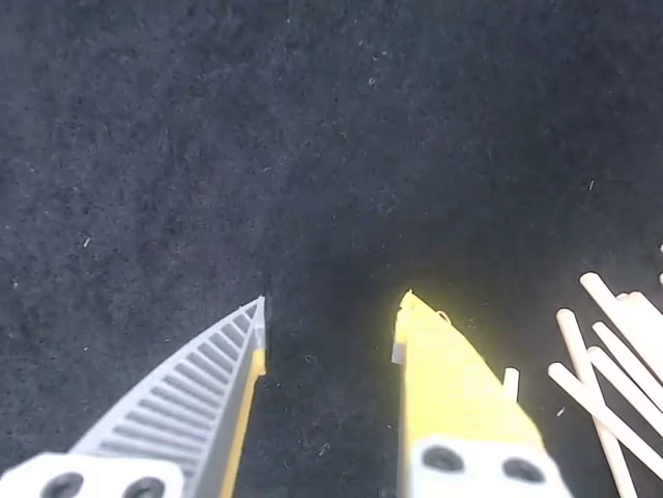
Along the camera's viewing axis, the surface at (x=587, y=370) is 16.2 cm out.
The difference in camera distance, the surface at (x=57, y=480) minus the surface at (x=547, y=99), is -7.7 cm.
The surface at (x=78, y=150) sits 14.2 cm from the camera.
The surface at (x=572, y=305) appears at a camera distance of 16.0 cm.
